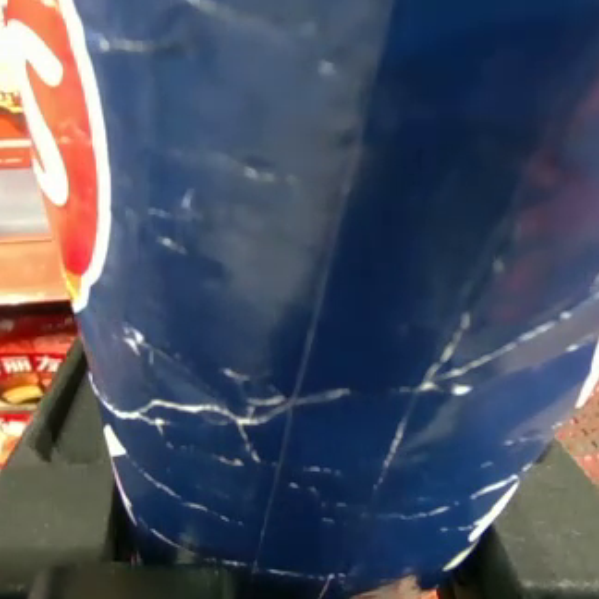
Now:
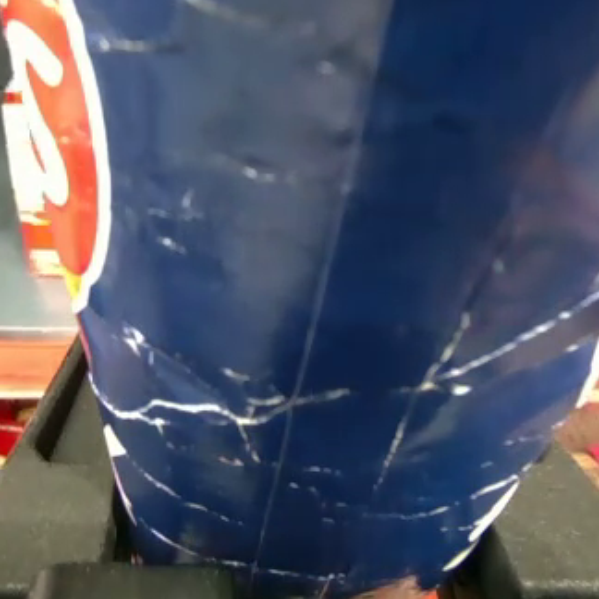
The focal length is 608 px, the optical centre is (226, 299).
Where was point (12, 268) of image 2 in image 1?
out of view
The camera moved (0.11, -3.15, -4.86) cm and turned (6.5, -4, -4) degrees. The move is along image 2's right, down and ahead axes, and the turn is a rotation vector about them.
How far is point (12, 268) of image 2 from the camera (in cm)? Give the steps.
Same point in image 1: out of view, so can't triangulate
Depth by eye ≈ 45.1 cm
